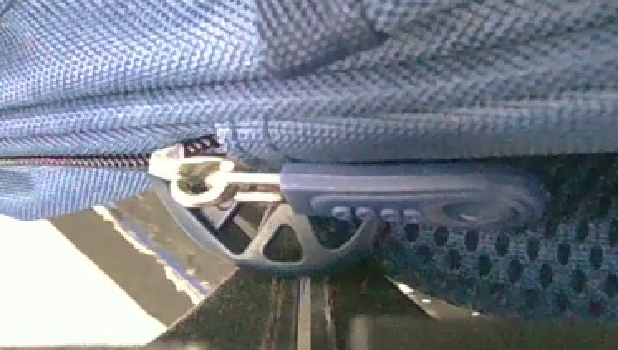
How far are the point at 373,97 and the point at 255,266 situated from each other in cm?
3.5

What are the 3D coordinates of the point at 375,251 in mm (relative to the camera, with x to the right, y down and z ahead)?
(10, 11, 104)

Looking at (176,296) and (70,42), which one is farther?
(176,296)

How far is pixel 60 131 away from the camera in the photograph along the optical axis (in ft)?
0.354

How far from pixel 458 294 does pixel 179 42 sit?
50mm

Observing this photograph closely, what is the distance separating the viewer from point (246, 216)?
107 mm

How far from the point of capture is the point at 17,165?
12.5 centimetres

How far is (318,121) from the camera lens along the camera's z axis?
3.32 inches

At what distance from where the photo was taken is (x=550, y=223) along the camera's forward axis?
0.090 metres

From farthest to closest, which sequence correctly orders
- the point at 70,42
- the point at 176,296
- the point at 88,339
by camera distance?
1. the point at 88,339
2. the point at 176,296
3. the point at 70,42

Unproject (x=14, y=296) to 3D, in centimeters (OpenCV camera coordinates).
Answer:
(-23.4, 9.5, 58.0)

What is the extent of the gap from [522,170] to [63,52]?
6.3cm

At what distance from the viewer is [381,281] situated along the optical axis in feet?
0.325

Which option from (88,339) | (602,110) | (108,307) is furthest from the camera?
(88,339)

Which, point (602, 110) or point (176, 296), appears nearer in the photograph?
point (602, 110)

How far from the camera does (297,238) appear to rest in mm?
105

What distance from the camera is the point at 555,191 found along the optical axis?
89 mm

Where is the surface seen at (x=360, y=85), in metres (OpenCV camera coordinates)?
(0.006, -0.010, 0.079)

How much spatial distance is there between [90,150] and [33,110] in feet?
0.034

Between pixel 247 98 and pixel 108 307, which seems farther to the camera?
pixel 108 307

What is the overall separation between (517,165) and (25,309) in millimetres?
559

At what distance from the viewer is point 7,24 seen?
0.105 m

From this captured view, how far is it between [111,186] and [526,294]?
2.62 inches
